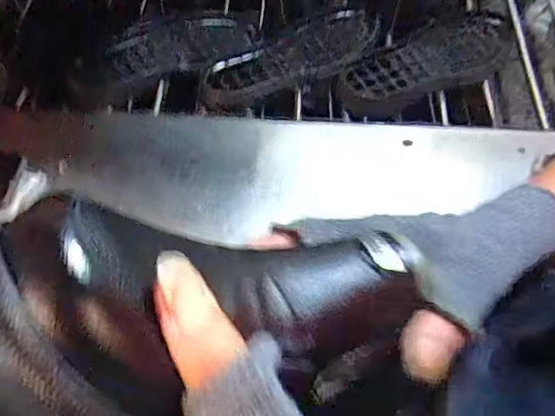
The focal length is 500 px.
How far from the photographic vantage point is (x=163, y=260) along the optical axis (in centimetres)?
15.8

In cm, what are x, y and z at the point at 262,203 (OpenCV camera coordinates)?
(-1.8, -0.5, 59.4)

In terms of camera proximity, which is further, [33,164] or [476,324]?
[33,164]

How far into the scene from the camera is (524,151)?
0.604 meters

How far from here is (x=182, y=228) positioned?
1.890 ft

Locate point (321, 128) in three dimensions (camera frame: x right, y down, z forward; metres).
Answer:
(0.053, -0.098, 0.618)

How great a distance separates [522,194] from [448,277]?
0.103 m

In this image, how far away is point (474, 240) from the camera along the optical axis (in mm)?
295

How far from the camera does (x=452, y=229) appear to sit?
0.985 ft

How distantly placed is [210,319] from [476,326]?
0.149 meters

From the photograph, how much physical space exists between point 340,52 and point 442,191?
0.898 ft

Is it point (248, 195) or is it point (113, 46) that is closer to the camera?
point (248, 195)

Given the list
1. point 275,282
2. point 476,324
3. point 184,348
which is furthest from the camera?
point 476,324

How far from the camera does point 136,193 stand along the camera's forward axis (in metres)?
0.574

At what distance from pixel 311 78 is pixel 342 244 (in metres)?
0.480

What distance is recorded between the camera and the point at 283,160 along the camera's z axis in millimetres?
601

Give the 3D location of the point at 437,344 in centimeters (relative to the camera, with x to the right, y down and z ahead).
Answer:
(7.6, 6.4, 24.3)

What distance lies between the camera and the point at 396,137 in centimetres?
61.7

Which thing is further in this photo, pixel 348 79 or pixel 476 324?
pixel 348 79

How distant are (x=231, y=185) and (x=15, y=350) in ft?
1.482

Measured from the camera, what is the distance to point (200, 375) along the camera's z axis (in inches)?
6.07

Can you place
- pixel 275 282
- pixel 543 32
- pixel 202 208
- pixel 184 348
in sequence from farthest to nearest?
pixel 543 32, pixel 202 208, pixel 275 282, pixel 184 348

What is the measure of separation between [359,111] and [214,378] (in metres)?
0.578
